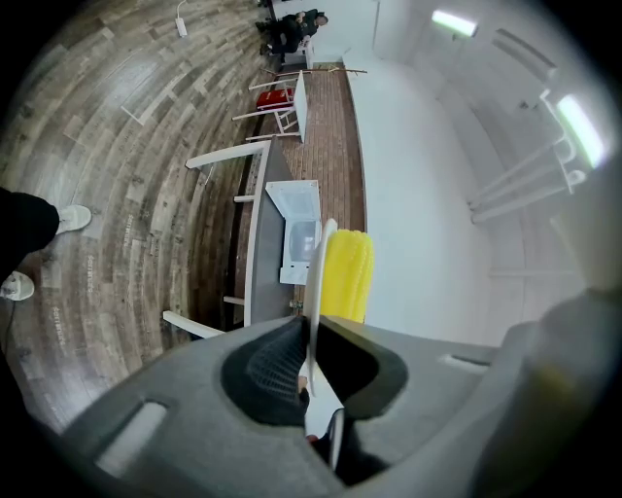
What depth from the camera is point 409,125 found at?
137.4 cm

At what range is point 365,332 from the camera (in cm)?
7.7

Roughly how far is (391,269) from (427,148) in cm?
159.6

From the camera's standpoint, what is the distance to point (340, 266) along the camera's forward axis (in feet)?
0.441

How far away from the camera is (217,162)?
3.794 ft

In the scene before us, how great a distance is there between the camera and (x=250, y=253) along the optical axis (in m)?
0.632

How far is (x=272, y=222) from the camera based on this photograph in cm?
78.7

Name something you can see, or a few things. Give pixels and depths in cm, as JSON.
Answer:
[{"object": "corn", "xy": [347, 276], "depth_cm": 13.4}]

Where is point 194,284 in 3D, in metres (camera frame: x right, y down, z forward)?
(-0.960, 0.304, 1.009)

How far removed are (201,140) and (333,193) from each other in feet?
4.431

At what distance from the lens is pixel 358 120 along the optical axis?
145.0cm

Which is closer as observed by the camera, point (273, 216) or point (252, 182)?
point (273, 216)

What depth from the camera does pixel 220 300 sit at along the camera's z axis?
130.9cm

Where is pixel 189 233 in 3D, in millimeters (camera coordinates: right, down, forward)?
(-953, -109, 951)

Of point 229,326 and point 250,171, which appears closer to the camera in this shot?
point 229,326

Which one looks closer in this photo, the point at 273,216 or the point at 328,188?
the point at 273,216

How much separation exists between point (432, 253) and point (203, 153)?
2.290 meters

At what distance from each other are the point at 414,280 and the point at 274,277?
122.0 cm
